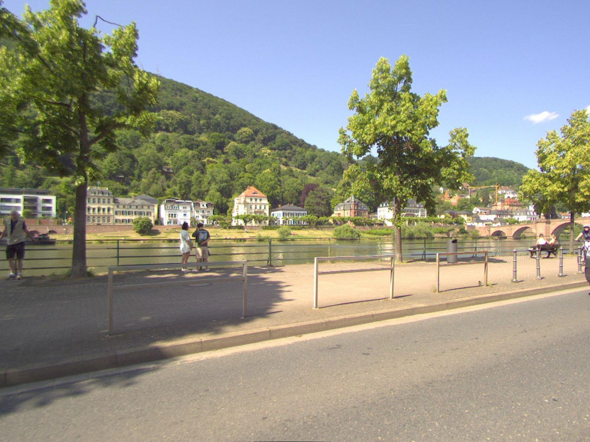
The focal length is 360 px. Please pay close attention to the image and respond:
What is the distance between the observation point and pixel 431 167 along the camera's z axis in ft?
49.7

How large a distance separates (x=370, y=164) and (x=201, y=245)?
8369 mm

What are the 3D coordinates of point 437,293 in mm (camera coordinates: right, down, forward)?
(3177, 1557, 8082)

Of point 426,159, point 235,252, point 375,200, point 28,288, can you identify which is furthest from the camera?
point 375,200

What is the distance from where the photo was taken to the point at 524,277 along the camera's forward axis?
426 inches

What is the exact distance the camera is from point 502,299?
27.0ft

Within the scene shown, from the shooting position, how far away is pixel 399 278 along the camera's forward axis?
10.4 m

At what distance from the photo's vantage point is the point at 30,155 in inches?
400

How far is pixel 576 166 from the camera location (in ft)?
64.7

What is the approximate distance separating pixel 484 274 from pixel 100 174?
11.7 meters

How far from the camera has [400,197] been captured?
14860 mm

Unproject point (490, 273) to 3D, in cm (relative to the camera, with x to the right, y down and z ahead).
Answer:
(631, 164, 1176)

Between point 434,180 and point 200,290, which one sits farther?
point 434,180

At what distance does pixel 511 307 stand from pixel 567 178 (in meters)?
17.3

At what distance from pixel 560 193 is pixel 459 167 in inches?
404

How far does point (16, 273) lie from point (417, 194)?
14193mm

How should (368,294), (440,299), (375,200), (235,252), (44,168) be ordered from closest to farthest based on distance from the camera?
(440,299), (368,294), (44,168), (235,252), (375,200)

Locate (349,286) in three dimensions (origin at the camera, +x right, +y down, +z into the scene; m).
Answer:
(1.35, 1.56, 9.05)

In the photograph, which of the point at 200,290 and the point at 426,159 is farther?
the point at 426,159

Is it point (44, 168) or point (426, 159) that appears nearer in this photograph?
point (44, 168)

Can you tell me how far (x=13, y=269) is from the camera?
34.1 feet

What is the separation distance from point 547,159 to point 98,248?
74.6 ft

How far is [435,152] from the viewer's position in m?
16.8
